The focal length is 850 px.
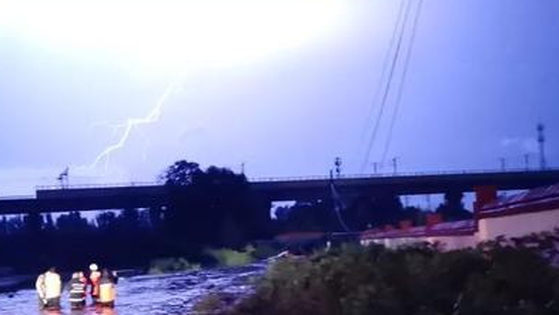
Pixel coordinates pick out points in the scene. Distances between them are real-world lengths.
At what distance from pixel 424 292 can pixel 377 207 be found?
66.2 metres

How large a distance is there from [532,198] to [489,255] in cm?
292

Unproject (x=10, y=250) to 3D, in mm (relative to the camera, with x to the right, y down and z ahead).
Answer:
(-23632, 8139, 73467)

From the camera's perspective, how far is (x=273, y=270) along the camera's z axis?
15.0 metres

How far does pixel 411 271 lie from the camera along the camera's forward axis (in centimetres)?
924

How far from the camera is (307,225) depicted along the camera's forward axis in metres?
76.6

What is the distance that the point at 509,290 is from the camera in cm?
716

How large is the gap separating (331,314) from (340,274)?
3.33m

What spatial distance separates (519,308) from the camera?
237 inches

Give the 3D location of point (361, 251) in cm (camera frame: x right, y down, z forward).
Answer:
(143, 165, 1493)

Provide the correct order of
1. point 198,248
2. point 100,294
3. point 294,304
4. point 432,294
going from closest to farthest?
point 432,294
point 294,304
point 100,294
point 198,248

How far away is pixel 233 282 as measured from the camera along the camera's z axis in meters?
27.2

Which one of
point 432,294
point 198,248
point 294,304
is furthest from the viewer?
point 198,248

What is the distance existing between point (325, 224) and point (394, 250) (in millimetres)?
61958

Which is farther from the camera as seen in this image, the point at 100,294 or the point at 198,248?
the point at 198,248

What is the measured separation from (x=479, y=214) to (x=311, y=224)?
2431 inches

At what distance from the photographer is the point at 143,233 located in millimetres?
78977

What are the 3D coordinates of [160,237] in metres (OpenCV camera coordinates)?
(-10.34, 6.93, 73.30)

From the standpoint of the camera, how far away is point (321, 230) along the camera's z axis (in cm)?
7314

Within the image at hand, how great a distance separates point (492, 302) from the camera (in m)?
6.20

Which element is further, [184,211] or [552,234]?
[184,211]

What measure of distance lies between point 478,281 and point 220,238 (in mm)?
64294

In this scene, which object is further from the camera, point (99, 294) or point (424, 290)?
point (99, 294)
